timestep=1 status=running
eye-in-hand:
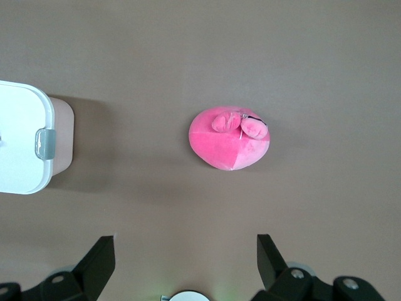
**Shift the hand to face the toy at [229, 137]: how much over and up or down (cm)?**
7.0 centimeters right, 4.9 centimeters up

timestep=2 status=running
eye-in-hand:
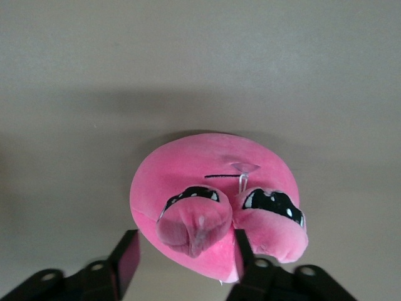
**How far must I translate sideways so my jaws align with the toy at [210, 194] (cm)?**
1.7 centimeters right

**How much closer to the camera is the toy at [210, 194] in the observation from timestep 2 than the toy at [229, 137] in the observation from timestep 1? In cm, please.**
32.0 centimeters

